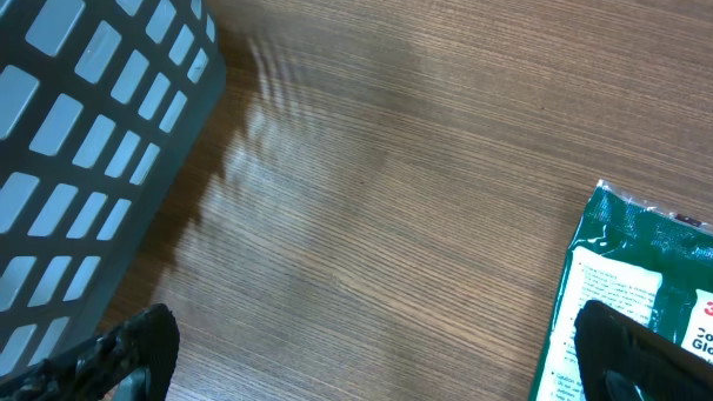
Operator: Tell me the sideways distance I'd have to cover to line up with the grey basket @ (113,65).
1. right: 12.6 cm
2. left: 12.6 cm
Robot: 2
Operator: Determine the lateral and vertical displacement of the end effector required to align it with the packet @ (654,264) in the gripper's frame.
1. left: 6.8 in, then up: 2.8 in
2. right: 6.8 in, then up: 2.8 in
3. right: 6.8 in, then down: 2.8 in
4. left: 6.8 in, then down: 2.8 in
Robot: 3
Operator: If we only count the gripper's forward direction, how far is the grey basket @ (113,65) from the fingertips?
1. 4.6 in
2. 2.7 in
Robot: 1
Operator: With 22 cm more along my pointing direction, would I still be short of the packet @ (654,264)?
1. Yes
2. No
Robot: 2
